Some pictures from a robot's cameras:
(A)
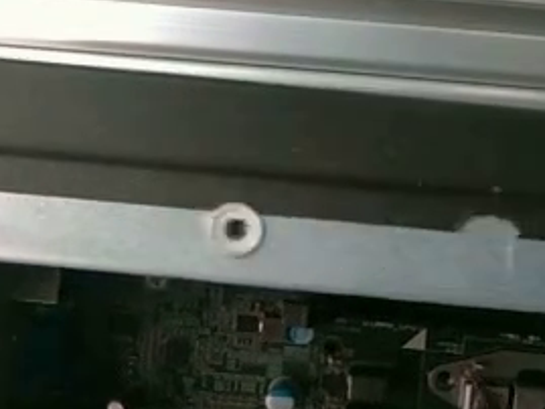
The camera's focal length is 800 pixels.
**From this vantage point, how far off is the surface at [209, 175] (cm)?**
7.6 centimeters.

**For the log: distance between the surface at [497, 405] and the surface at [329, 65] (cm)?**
11.1 centimeters.

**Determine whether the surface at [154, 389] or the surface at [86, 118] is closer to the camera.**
The surface at [86, 118].

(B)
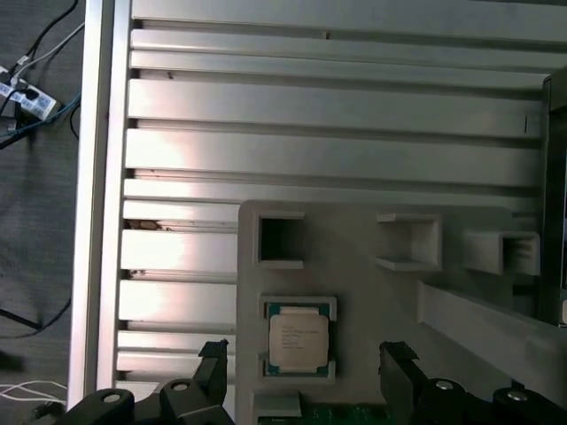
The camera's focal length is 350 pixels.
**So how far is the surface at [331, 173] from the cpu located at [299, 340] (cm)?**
12.9 centimeters.

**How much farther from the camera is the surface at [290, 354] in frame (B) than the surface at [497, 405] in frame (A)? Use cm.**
3.6 centimeters.

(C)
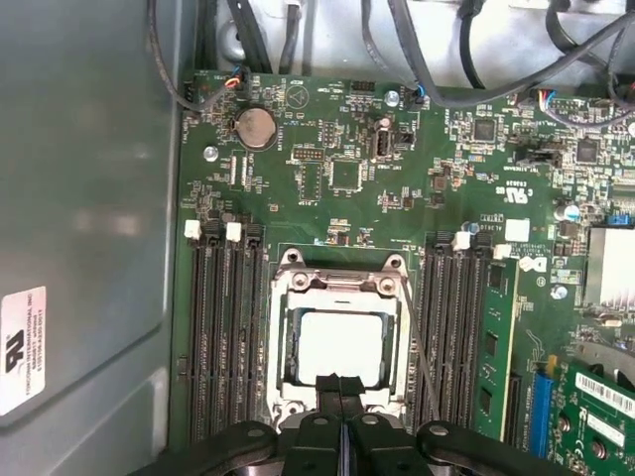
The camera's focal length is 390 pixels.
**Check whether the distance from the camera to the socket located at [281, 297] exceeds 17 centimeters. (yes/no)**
Yes.

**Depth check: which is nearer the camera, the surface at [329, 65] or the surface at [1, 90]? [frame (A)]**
The surface at [1, 90].

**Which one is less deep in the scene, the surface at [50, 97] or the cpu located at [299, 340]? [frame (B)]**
The cpu located at [299, 340].

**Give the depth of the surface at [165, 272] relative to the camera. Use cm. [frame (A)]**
7.7 centimeters.

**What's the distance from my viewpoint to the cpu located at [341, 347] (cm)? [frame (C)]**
20.9 centimeters.

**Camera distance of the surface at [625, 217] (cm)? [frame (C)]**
21.2 centimeters.

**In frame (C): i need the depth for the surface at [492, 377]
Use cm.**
19.8 centimeters.

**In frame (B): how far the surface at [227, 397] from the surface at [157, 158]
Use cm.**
19.3 centimeters.

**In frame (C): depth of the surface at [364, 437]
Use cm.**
10.5 centimeters.

